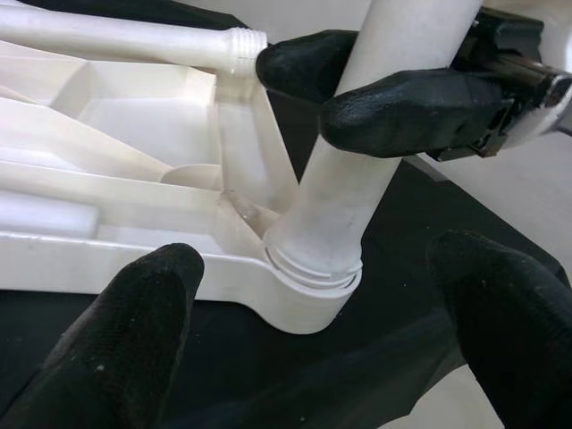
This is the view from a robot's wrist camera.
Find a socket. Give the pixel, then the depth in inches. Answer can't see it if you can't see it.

(307,290), 8.3 in

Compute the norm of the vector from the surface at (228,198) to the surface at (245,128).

About 6.6 in.

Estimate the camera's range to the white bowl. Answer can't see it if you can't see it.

can't see it

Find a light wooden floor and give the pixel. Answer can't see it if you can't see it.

can't see it

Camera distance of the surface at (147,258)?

3.2 in from the camera.

